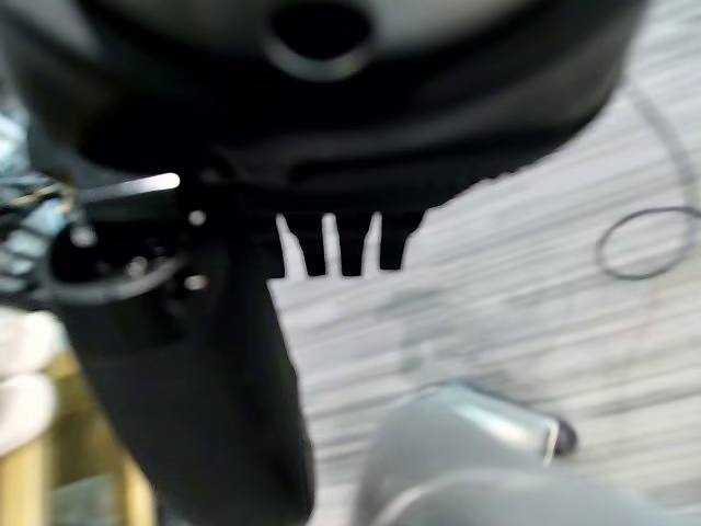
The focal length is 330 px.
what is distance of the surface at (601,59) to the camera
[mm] 46 mm, roughly.
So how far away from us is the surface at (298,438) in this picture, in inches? Maybe 3 in.
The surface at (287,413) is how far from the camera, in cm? 8 cm or so.
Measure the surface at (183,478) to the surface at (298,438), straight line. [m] ~0.03 m
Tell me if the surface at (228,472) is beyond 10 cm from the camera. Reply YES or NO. NO.
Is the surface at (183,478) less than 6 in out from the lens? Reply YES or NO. YES.
